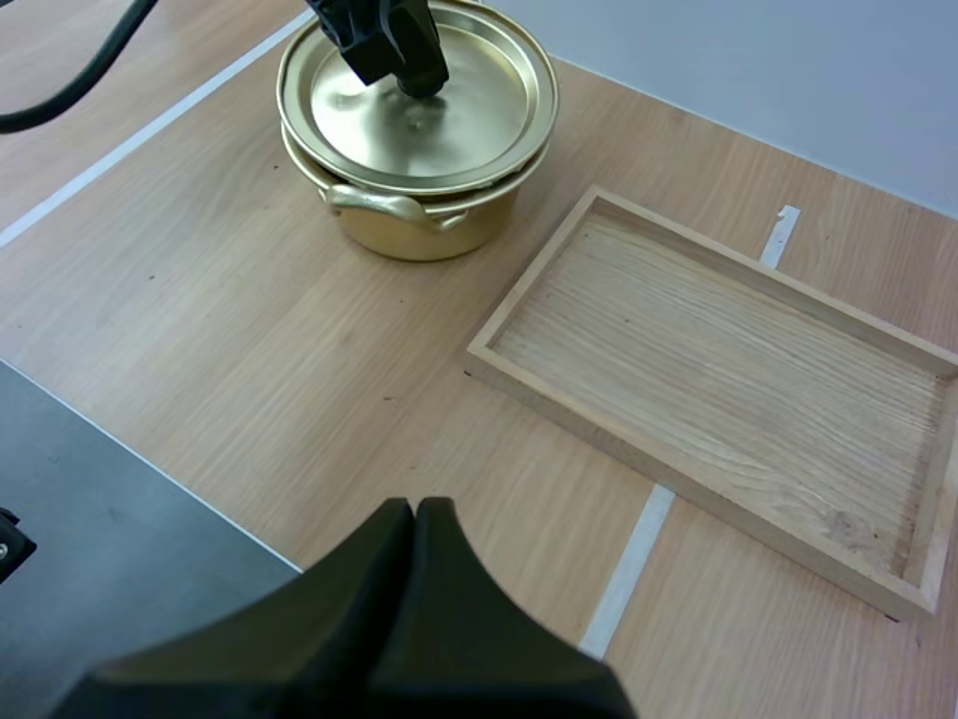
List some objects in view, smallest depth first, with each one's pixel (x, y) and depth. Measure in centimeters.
1. wooden tray: [804, 421], 33.2 cm
2. gold pot: [406, 228], 34.3 cm

